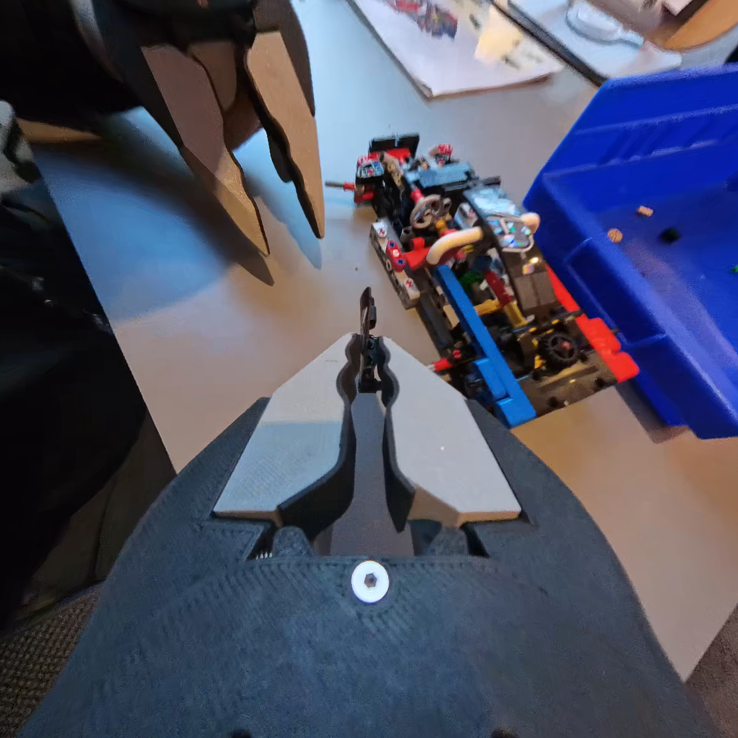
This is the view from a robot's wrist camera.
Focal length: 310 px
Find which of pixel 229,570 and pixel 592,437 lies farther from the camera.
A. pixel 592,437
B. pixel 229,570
A
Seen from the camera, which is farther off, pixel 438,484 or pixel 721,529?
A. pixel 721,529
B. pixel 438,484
A
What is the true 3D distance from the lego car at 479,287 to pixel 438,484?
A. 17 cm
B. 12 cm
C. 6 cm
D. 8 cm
A
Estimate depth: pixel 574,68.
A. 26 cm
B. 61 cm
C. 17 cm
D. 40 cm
D
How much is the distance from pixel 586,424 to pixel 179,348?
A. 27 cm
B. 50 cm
A
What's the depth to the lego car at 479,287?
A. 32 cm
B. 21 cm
B
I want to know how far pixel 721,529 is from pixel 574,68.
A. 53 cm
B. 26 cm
A
